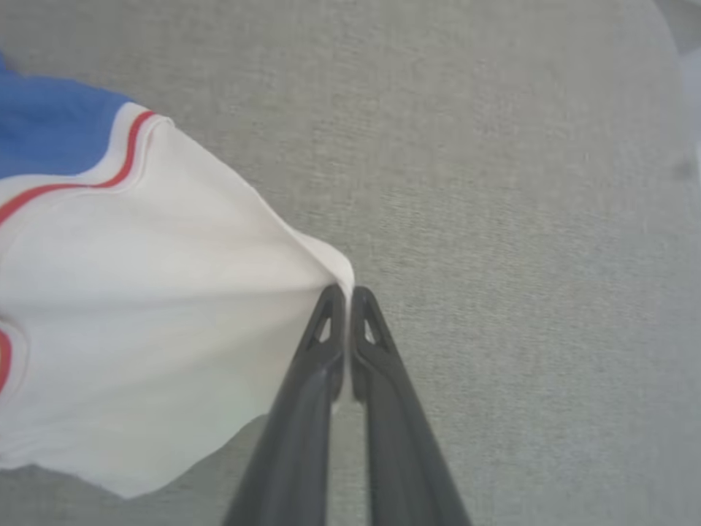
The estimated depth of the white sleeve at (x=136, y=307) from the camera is 13 cm.
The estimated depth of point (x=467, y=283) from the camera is 18 cm.
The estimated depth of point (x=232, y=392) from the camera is 14 cm.
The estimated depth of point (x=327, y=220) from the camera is 16 cm.
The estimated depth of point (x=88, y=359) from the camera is 12 cm.
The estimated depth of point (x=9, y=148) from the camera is 12 cm.
